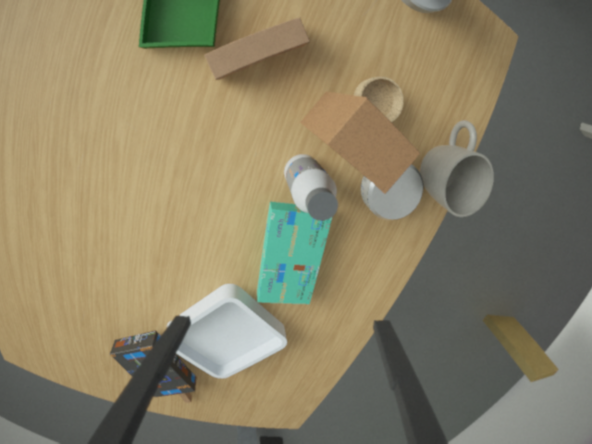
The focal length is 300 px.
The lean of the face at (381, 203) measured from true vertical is 90°.
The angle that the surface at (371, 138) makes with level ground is 0°.
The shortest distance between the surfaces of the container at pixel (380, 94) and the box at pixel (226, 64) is 8.2 centimeters.
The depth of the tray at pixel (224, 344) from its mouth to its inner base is 2.6 centimeters.
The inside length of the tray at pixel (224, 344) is 15.5 centimeters.
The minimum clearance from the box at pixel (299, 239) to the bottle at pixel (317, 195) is 2.2 centimeters.
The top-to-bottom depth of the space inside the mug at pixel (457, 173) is 7.2 centimeters.
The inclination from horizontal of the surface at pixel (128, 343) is 90°.
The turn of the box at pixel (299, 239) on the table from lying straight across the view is 80°.
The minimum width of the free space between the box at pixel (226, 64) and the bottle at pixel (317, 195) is 12.6 centimeters.
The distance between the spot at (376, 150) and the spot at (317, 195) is 6.9 centimeters.
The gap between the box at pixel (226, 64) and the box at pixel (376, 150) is 6.3 centimeters.
